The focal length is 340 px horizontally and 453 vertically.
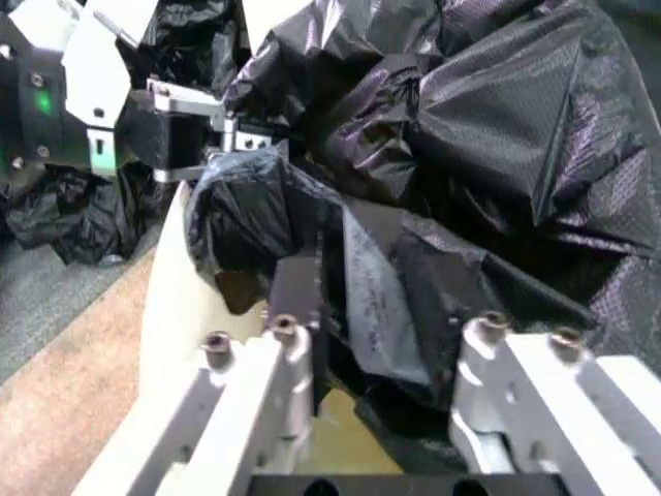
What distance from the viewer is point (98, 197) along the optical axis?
75.0 cm

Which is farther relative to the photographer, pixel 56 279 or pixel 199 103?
pixel 56 279

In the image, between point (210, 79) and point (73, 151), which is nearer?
point (73, 151)

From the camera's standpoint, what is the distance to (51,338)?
2.200 ft

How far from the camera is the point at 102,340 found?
2.146 feet

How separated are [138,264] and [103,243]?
79 millimetres

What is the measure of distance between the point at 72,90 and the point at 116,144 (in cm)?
2.7

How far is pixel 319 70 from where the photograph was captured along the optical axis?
0.21m

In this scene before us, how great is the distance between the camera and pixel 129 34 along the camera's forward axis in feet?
0.62

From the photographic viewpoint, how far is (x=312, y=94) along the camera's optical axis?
225 millimetres

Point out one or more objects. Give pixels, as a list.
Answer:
- bag (376, 299)

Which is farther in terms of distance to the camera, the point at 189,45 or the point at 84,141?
the point at 189,45

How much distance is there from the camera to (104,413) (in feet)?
1.88

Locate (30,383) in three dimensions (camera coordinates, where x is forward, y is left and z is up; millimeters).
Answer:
(622, 551, -189)

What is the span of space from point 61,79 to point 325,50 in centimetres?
14.3

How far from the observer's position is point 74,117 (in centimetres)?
17.9

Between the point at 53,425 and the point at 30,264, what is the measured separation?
0.38m

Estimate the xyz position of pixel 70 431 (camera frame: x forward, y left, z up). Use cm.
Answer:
(56.4, 43.2, -23.2)
